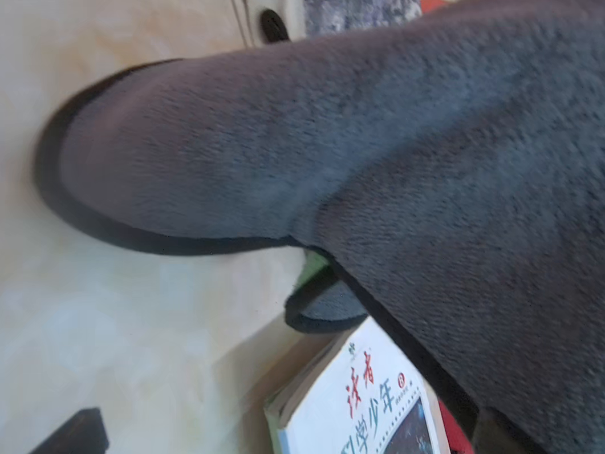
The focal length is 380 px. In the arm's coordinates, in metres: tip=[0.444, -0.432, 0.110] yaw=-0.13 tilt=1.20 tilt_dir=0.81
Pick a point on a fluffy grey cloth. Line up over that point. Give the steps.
Fluffy grey cloth: at (488, 150)
Spot straight below the gripper: (81, 407)
Error right in the image ≈ 0.003 m
Error up in the image ≈ 0.056 m
Image right, in the arm's axes = (cos(yaw), sin(yaw)) = (cos(-0.13), sin(-0.13)) = (0.992, -0.130)
Image up, in the arm's axes = (-sin(yaw), cos(yaw)) = (0.130, 0.992)
Move = error right * image right + error up * image up = 0.003 * (0.992, -0.130) + 0.056 * (0.130, 0.992) = (0.010, 0.055) m
Target = tip + move = (0.444, -0.432) + (0.010, 0.055) = (0.454, -0.377) m
Length of the move = sqrt(0.010^2 + 0.055^2) = 0.056 m
Lined up before moving (within 0.02 m)? 0.056 >= 0.02, so no
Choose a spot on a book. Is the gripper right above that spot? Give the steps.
Book: at (351, 414)
Spot straight below the gripper: (81, 407)
Error right in the image ≈ 0.160 m
Error up in the image ≈ -0.012 m
Image right, in the arm's axes = (cos(yaw), sin(yaw)) = (cos(-0.13), sin(-0.13)) = (0.992, -0.130)
Image up, in the arm's axes = (-sin(yaw), cos(yaw)) = (0.130, 0.992)
Move = error right * image right + error up * image up = 0.160 * (0.992, -0.130) + (-0.012) * (0.130, 0.992) = (0.157, -0.033) m
Target = tip + move = (0.444, -0.432) + (0.157, -0.033) = (0.601, -0.465) m
Length of the move = sqrt(0.157^2 + (-0.033)^2) = 0.160 m
Lined up (within 0.02 m)? 0.160 >= 0.02, so no
